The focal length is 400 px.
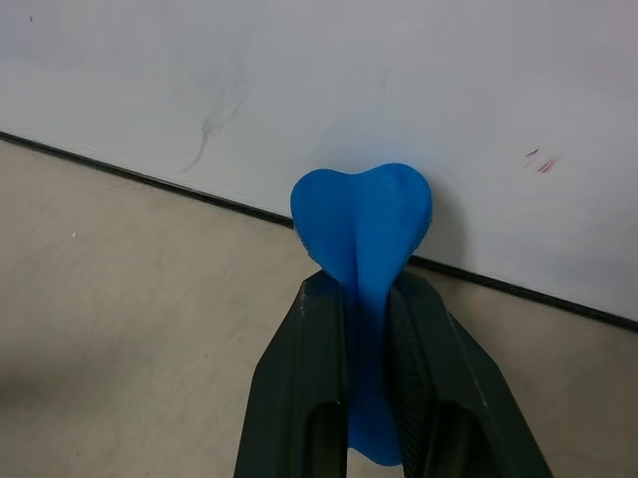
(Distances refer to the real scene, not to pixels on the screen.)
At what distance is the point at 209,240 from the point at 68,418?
7.4 cm

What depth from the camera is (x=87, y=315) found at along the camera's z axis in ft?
0.448

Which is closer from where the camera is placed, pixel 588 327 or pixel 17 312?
pixel 588 327

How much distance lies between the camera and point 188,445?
122 millimetres

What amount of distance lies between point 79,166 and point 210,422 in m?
0.107

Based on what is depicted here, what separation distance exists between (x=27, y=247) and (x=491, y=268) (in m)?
0.163

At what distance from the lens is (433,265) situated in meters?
0.121

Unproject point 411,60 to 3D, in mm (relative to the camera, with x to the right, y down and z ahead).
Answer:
(21, -38, 84)

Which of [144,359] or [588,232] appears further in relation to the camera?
[144,359]

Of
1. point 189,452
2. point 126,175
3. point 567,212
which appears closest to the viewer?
point 567,212

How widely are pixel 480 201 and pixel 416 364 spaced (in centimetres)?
5.6

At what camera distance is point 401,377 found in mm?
72

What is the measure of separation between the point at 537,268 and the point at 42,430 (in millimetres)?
162

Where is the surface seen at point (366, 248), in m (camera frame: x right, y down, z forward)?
(0.012, 0.002, 0.089)

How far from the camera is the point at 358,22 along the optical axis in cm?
8.1

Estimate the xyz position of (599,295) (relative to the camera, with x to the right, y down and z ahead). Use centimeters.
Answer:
(8.1, 1.6, 11.0)

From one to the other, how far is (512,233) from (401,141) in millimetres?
39

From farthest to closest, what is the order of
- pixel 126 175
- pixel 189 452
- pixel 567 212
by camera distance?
pixel 126 175 > pixel 189 452 > pixel 567 212

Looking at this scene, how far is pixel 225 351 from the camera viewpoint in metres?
0.128

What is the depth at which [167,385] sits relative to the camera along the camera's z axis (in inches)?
5.01

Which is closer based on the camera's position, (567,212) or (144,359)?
(567,212)

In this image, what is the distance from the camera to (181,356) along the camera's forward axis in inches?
5.10

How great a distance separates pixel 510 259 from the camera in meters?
0.111
